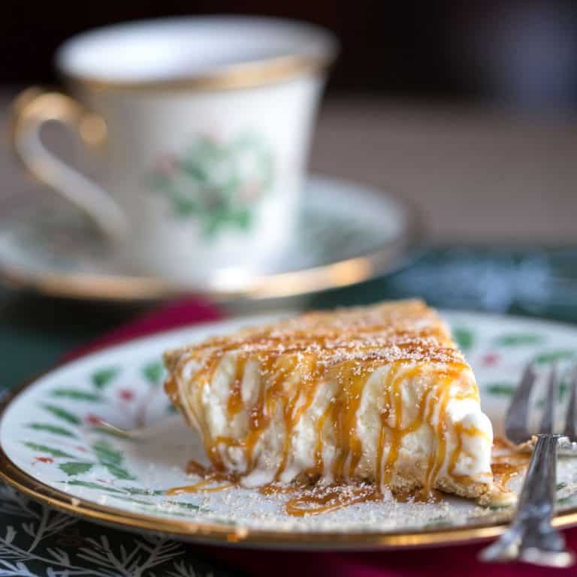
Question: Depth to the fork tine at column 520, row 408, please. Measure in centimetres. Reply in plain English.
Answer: Roughly 47.9 cm.

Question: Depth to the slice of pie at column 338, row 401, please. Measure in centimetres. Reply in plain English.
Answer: Roughly 44.0 cm.

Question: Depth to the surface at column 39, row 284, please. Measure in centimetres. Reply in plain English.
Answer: Roughly 61.6 cm.

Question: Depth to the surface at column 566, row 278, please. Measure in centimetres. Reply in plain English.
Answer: Roughly 65.3 cm.

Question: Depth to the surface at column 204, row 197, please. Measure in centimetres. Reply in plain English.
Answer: Roughly 64.5 cm.

